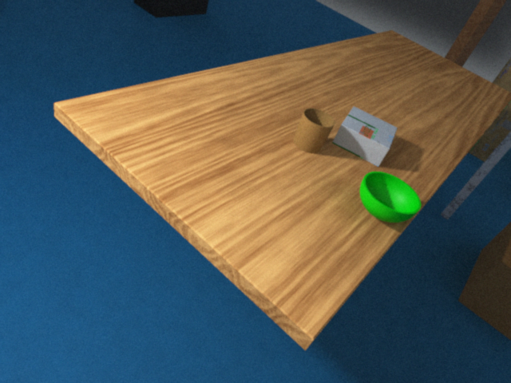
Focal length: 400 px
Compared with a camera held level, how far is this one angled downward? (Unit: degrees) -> 39°
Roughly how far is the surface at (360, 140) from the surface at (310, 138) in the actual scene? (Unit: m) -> 0.114 m
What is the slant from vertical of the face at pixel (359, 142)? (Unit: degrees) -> 0°
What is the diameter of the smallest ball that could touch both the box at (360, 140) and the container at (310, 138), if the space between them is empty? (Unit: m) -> 0.033 m
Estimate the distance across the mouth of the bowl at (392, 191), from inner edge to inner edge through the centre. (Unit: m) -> 0.095 m
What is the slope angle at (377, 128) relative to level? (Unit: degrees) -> 0°
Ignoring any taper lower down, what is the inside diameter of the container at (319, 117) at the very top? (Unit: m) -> 0.060 m
